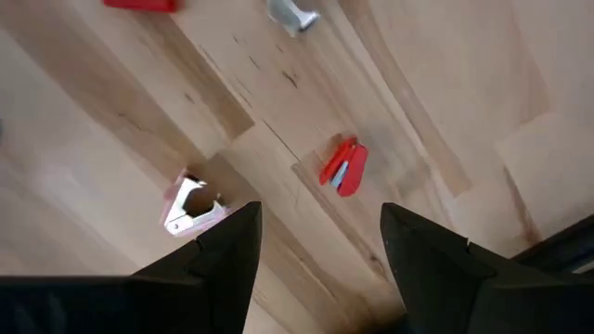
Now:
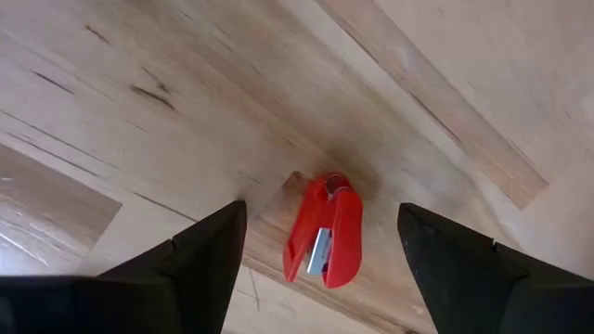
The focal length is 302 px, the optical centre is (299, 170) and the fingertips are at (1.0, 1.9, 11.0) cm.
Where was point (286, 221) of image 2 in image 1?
[326, 159]
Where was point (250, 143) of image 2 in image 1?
[324, 115]
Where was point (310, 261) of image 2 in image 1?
[333, 179]
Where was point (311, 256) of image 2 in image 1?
[334, 177]
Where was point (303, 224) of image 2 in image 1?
[335, 159]
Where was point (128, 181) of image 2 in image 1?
[263, 114]
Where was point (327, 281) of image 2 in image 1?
[339, 192]
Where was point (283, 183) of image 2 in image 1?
[331, 136]
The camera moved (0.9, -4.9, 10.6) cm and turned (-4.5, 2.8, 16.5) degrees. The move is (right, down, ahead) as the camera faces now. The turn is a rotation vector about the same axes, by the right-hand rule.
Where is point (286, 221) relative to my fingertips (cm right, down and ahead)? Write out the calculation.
In image 1: (326, 159)
Lens distortion: small
With the camera's turn undone = (326, 159) rotated by (4.5, -2.8, -16.5) degrees = (304, 130)
Shift in y = 130 - 221 = -91 px
Pixels from centre = 130 - 170 = -40 px
Depth = (focal length · move down - pixels from centre · move ahead) / shift = (302 · (-4.9) - (-40) · 10.6) / (-91) = (-1479.8 - (-424)) / (-91) = -1055.8 / (-91) = 11.6 cm
Right of the camera = (x - centre x) · depth / focal length = (286 - 299) · 11.6 / 302 = -0.5 cm
Down from the camera = (y - centre y) · depth / focal length = (221 - 170) · 11.6 / 302 = 2.0 cm
Offset = (right, down, depth) - fingertips = (-0.5, 2.0, 11.6) - (1.0, 1.9, 11.0) = (-1.5, 0.1, 0.6) cm
Is that point where the fingertips would close? maybe
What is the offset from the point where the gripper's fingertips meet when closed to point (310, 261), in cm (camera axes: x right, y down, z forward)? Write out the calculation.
In image 1: (333, 179)
Lens distortion: small
With the camera's turn undone = (333, 179) rotated by (4.5, -2.8, -16.5) degrees = (316, 148)
Shift in y = 148 - 261 = -113 px
Pixels from centre = 148 - 170 = -22 px
Depth = (focal length · move down - pixels from centre · move ahead) / shift = (302 · (-4.9) - (-22) · 10.6) / (-113) = (-1479.8 - (-233.2)) / (-113) = -1246.6 / (-113) = 11.0 cm
Right of the camera = (x - centre x) · depth / focal length = (310 - 299) · 11.0 / 302 = 0.4 cm
Down from the camera = (y - centre y) · depth / focal length = (261 - 170) · 11.0 / 302 = 3.3 cm
Offset = (right, down, depth) - fingertips = (0.4, 3.3, 11.0) - (1.0, 1.9, 11.0) = (-0.6, 1.4, 0.0) cm
Is that point where the fingertips would close? maybe
